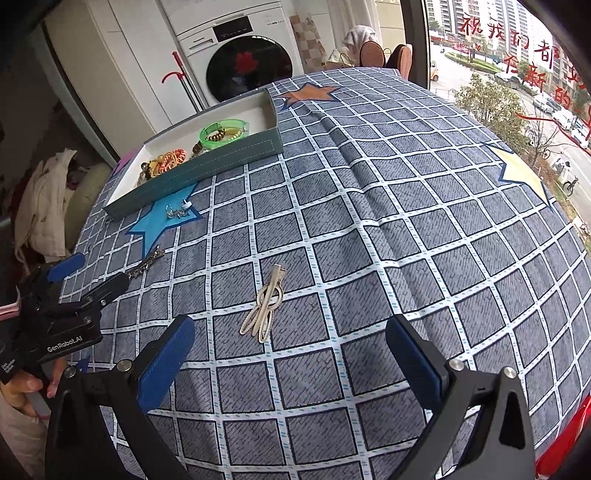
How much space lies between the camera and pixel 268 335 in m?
0.146

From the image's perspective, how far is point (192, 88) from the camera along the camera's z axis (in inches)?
32.91

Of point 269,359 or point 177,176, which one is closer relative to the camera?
point 269,359

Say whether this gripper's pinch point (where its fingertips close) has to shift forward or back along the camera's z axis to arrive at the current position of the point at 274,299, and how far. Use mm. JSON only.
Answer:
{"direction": "forward", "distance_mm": 30}

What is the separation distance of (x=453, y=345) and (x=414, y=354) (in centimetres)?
6.6

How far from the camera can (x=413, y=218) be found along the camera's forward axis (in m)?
0.164

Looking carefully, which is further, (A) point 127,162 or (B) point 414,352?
(A) point 127,162

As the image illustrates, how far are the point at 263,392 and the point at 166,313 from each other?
0.365 ft

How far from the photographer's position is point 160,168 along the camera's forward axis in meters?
0.304

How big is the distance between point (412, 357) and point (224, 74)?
142.2cm

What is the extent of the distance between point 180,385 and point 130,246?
0.638 ft

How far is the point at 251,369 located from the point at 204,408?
0.155ft

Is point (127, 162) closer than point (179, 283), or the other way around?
point (179, 283)

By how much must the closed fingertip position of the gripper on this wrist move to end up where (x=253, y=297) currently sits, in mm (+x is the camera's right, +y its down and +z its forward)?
(-28, -3, 35)

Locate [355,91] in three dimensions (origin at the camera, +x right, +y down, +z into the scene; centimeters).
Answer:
(12.3, -30.1, 33.3)

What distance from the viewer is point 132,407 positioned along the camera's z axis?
4.2 cm

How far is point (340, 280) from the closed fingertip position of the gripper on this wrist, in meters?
0.046

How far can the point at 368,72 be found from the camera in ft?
1.313

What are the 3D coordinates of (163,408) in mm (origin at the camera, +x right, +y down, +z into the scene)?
(-98, 122, 126)

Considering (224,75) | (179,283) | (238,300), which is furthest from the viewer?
(224,75)

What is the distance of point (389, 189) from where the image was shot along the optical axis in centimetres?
18.4

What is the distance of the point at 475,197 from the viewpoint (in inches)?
6.26

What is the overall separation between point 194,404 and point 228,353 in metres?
0.049

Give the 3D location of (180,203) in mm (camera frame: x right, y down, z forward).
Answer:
(-135, -61, 255)

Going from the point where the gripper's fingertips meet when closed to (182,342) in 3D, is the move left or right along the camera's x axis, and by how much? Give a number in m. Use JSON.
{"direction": "left", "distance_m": 0.052}

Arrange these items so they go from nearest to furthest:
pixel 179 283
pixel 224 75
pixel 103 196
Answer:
pixel 179 283, pixel 103 196, pixel 224 75

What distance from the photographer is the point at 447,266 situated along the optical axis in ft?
0.445
